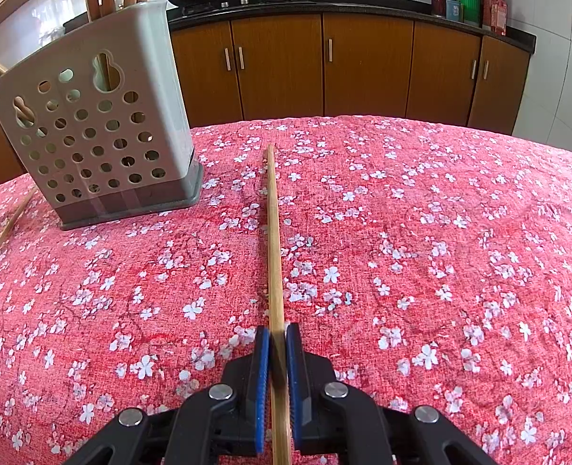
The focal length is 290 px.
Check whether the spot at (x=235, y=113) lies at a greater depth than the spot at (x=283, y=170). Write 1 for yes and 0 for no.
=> 1
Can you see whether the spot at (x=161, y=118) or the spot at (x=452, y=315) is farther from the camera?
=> The spot at (x=161, y=118).
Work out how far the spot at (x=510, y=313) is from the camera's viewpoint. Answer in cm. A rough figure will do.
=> About 12cm.
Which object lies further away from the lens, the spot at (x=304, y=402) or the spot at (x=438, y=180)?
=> The spot at (x=438, y=180).
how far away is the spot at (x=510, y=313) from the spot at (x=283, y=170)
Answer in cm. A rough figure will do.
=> About 19cm.
